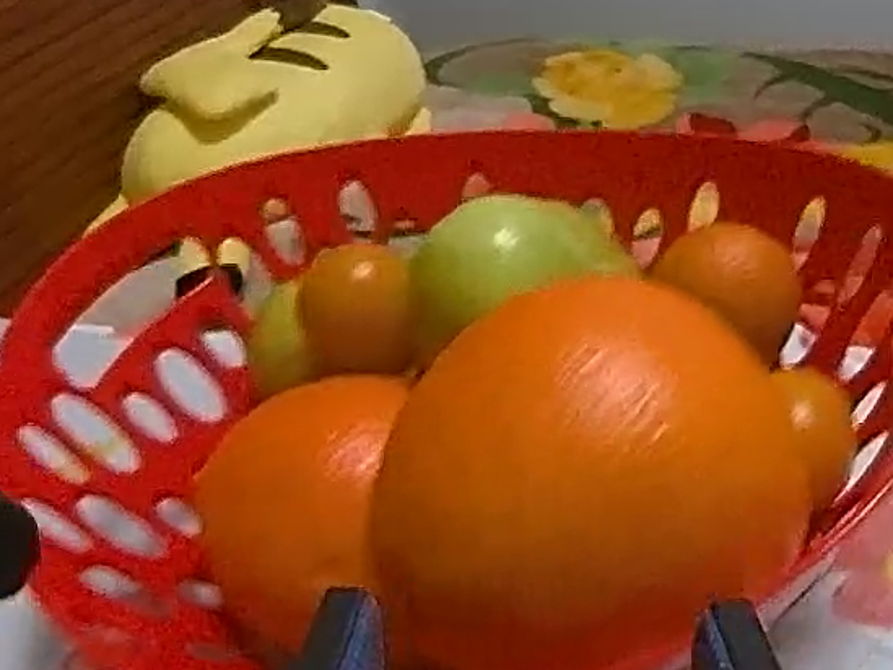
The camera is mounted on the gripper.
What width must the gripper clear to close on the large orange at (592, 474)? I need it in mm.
about 78 millimeters
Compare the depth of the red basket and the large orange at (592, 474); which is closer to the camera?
the large orange
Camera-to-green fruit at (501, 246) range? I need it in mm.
about 238 millimeters
